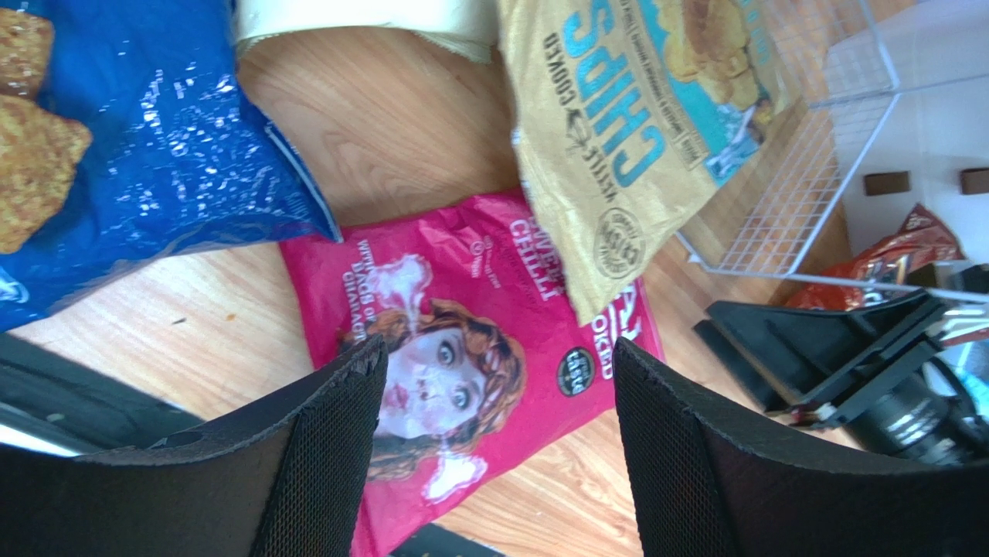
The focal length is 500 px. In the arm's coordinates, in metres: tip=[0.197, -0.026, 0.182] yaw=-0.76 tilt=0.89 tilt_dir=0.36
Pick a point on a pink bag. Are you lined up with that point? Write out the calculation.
Pink bag: pixel (441, 281)
Going straight down, the gripper lands at: (382, 295)
Gap right in the image ≈ 0.036 m
Gap up in the image ≈ 0.005 m
Image right, in the arm's axes = (cos(yaw), sin(yaw)) = (cos(-0.76), sin(-0.76)) = (0.725, -0.689)
Image up, in the arm's axes = (-sin(yaw), cos(yaw)) = (0.689, 0.725)
Move = gap right × image right + gap up × image up = 0.036 × (0.725, -0.689) + 0.005 × (0.689, 0.725) = (0.030, -0.021) m
Goal = tip + move = (0.197, -0.026) + (0.030, -0.021) = (0.227, -0.047) m
Distance to move = √(0.030² + (-0.021)²) = 0.037 m
Lined up (within 0.02 m)? 0.037 ≥ 0.02, so no
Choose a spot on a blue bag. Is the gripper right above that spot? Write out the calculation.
Blue bag: pixel (194, 184)
Going straight down, the gripper lands at: (382, 295)
Gap right in the image ≈ -0.082 m
Gap up in the image ≈ 0.052 m
Image right, in the arm's axes = (cos(yaw), sin(yaw)) = (cos(-0.76), sin(-0.76)) = (0.725, -0.689)
Image up, in the arm's axes = (-sin(yaw), cos(yaw)) = (0.689, 0.725)
Move = gap right × image right + gap up × image up = -0.082 × (0.725, -0.689) + 0.052 × (0.689, 0.725) = (-0.024, 0.094) m
Goal = tip + move = (0.197, -0.026) + (-0.024, 0.094) = (0.173, 0.068) m
Distance to move = √((-0.024)² + 0.094²) = 0.097 m
Lined up (within 0.02 m)? 0.097 ≥ 0.02, so no
